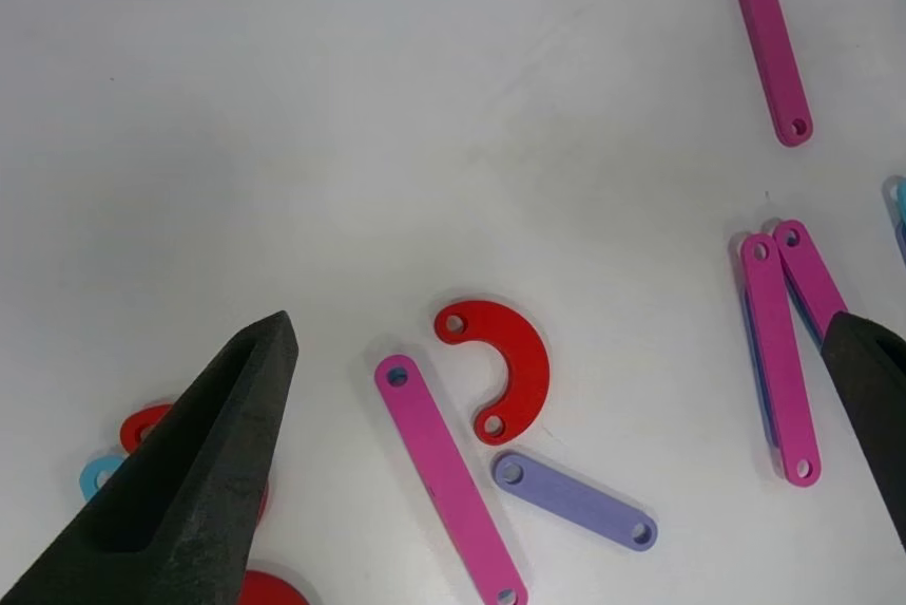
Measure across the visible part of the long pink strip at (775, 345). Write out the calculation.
Physical size ≈ 13.2 cm
Opposite edges: (754, 234), (803, 486)
Apparent size = √((803 − 754)² + (486 − 234)²) = 257 px
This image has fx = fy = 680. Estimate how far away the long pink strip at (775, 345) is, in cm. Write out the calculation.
Depth = focal length × physical size ÷ apparent size = 680 × 13.2 ÷ 257 = 34.9 cm
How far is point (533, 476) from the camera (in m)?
0.319
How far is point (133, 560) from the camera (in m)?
0.074
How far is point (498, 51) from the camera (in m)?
0.330
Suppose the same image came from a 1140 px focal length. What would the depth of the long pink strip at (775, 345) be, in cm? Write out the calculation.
Depth = focal length × physical size ÷ apparent size = 1140 × 13.2 ÷ 257 = 58.6 cm
